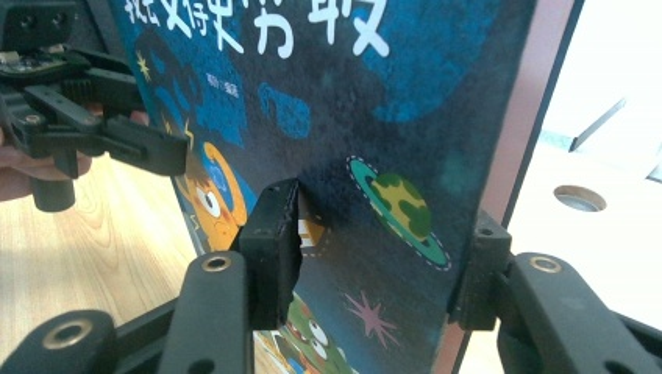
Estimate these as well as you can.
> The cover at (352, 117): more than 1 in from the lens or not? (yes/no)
yes
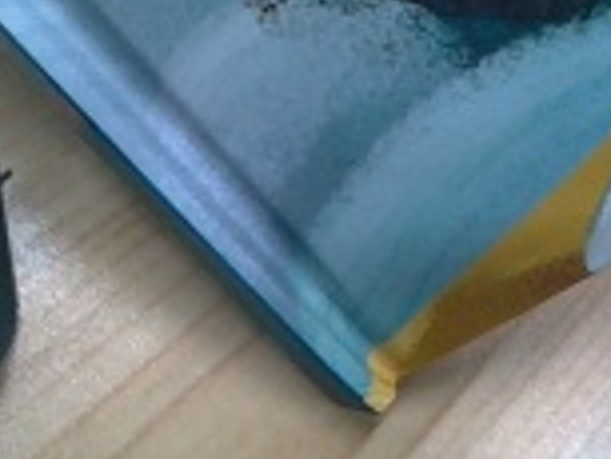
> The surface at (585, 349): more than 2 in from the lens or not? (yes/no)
yes
